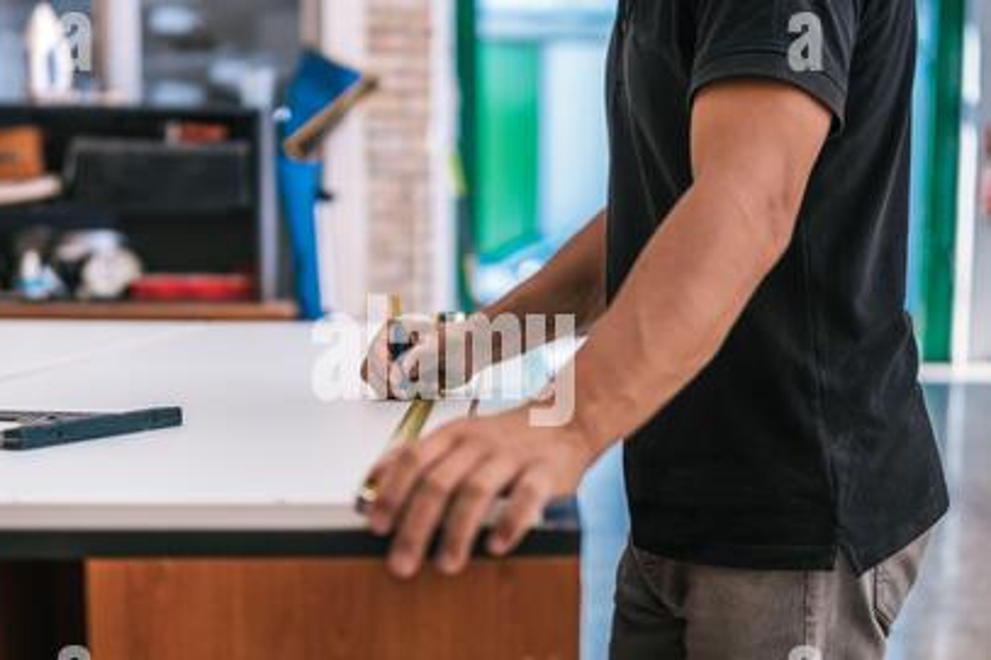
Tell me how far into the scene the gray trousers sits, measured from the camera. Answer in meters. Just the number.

2.03

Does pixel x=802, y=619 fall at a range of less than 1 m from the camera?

nope

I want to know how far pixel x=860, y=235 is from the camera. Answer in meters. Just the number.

1.99

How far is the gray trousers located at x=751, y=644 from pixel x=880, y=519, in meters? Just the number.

0.19

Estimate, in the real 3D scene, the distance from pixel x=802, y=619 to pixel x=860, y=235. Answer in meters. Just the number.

0.41

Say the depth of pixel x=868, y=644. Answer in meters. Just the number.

2.07

